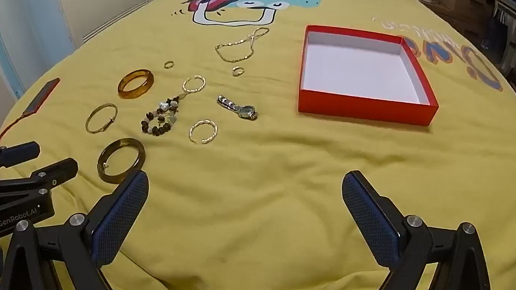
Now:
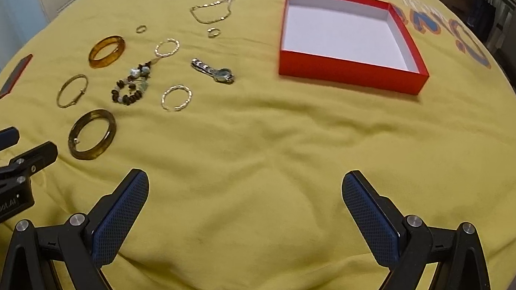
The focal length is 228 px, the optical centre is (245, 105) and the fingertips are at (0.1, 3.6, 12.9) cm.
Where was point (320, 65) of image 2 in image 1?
[337, 102]
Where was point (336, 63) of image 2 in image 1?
[351, 100]
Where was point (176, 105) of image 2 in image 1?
[203, 139]
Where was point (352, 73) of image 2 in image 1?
[366, 109]
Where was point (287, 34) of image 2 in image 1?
[306, 72]
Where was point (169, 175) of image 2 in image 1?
[194, 201]
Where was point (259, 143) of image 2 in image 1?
[279, 174]
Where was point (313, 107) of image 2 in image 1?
[329, 141]
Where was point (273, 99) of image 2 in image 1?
[292, 135]
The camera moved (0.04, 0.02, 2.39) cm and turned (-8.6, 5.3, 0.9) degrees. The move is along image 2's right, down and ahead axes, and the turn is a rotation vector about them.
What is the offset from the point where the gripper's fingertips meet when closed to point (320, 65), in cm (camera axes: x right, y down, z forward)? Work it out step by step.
In image 1: (337, 102)
Lens distortion: small
Corrected for the turn = (337, 102) rotated by (8.6, -5.3, -0.9) degrees = (314, 67)
Shift in x = 314 - 320 = -6 px, too small to triangulate
Depth ~ 25.3 cm
Right of the camera ~ 8.8 cm
Down from the camera ~ -4.6 cm
Offset = (right, down, depth) - fingertips = (8.8, -4.6, 25.3) - (0.1, 3.6, 12.9) = (8.7, -8.2, 12.4) cm
Would closing now pinch that exact spot? no
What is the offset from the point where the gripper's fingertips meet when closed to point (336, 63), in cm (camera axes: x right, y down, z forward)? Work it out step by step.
In image 1: (351, 100)
Lens distortion: too large to triangulate
Depth ~ 24.6 cm
Right of the camera ~ 10.5 cm
Down from the camera ~ -4.8 cm
Offset = (right, down, depth) - fingertips = (10.5, -4.8, 24.6) - (0.1, 3.6, 12.9) = (10.4, -8.4, 11.7) cm
Would closing now pinch that exact spot? no
